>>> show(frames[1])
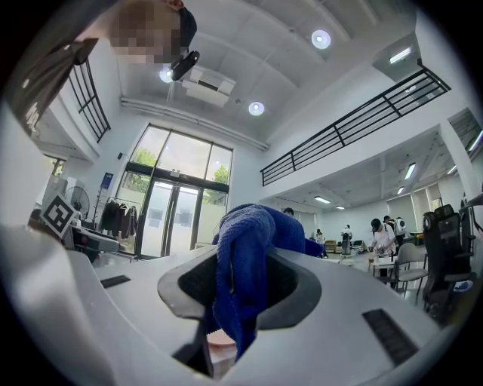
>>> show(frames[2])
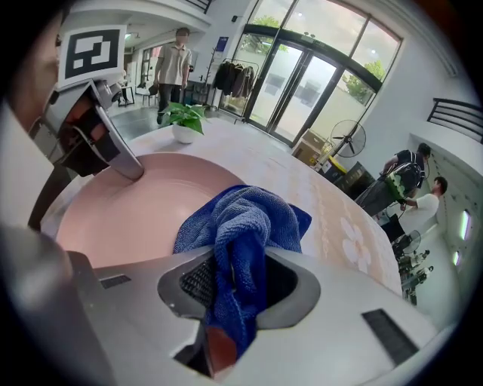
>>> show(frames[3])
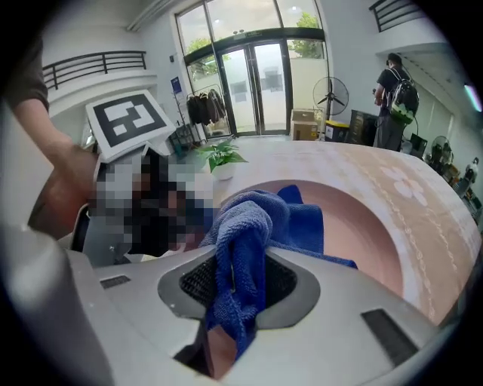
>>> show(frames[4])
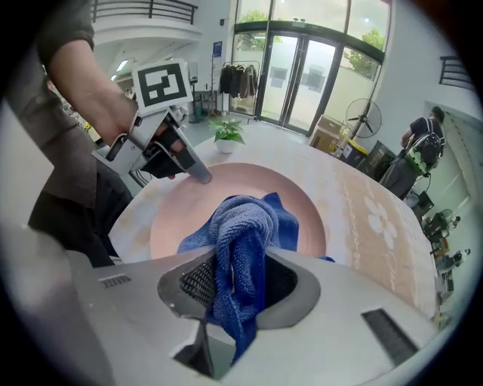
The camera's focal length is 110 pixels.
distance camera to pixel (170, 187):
22 centimetres
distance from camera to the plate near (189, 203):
19 centimetres
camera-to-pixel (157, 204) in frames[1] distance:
295 centimetres
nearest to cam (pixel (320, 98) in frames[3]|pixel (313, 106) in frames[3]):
Pixel (320, 98) in frames[3]
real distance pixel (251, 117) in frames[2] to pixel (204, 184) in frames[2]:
346 centimetres
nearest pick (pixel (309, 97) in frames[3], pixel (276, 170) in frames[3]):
Pixel (276, 170) in frames[3]
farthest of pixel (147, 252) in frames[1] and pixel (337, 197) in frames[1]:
Pixel (337, 197) in frames[1]
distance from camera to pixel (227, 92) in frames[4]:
238 centimetres
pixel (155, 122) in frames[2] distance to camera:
182 centimetres
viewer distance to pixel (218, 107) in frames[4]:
293 centimetres
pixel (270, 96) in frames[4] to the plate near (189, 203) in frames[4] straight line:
347 centimetres
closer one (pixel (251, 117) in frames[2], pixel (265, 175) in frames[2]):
Pixel (265, 175) in frames[2]
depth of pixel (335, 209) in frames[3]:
14 centimetres
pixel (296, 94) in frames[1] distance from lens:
336 centimetres
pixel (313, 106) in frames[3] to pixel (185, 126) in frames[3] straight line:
339 centimetres
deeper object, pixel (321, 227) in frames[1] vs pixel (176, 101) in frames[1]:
Pixel (321, 227) in frames[1]
